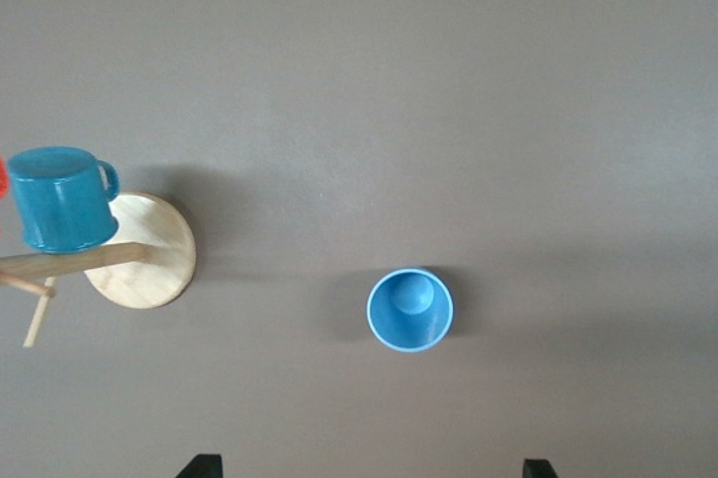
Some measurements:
**For my lab report, what is the width of the blue cup at pixel column 62, row 197? Report lengths in cm. Format: JSON**
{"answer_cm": 8.7}

**How far does the blue cup at pixel column 62, row 197 lie from the point of view of this shot? Report lengths in cm. Format: JSON**
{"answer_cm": 41.1}

